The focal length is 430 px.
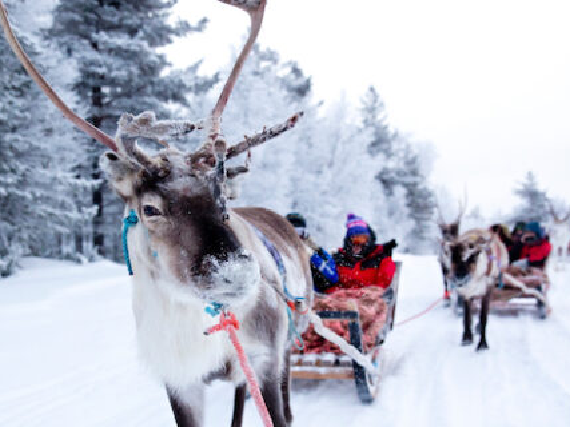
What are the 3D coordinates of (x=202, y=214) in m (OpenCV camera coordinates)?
(-0.34, 0.00, 1.79)

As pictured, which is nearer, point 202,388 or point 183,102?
point 202,388

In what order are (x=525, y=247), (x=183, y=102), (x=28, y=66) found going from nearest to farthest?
(x=28, y=66), (x=525, y=247), (x=183, y=102)

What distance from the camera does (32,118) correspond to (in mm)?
12748

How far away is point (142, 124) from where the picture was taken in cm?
205

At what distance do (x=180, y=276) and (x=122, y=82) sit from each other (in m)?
13.6

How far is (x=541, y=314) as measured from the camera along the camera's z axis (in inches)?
288

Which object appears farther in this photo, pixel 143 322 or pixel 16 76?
pixel 16 76

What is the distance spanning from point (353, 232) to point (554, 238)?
1344cm

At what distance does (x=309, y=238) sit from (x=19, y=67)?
1108cm

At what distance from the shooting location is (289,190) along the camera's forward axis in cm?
1866

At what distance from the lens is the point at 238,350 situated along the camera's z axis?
6.13ft

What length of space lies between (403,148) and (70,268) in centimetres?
2893

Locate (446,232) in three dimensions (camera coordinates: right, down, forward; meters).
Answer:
(2.79, 0.33, 7.23)

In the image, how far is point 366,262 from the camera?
574cm

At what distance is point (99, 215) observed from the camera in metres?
15.9

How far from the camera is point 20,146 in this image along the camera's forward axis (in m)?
12.2

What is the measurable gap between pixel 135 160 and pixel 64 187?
12849 mm

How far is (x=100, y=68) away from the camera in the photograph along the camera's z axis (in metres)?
13.3

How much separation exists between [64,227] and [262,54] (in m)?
14.5

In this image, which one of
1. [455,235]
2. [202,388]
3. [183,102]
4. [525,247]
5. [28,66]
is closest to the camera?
[28,66]

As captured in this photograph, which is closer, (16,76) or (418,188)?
(16,76)

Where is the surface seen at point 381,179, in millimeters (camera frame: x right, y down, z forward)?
(7179, -2519, 31411)
